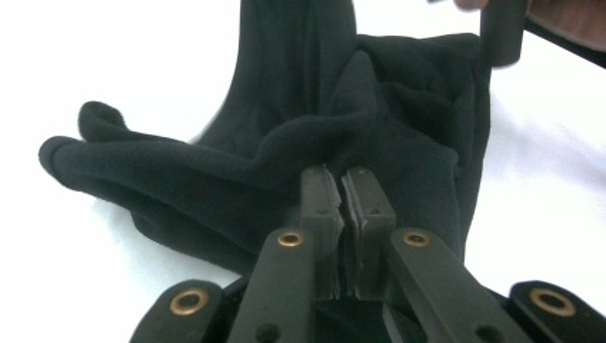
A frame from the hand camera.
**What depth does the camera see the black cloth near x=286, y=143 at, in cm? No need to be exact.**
approx. 13 cm

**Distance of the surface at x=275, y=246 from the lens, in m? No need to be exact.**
approx. 0.07 m

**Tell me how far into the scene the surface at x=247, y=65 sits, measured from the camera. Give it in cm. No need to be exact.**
approx. 22 cm

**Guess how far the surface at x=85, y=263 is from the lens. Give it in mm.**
approx. 151 mm

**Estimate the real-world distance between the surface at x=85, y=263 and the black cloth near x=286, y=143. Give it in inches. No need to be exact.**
approx. 5 in

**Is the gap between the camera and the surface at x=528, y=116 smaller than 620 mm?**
yes

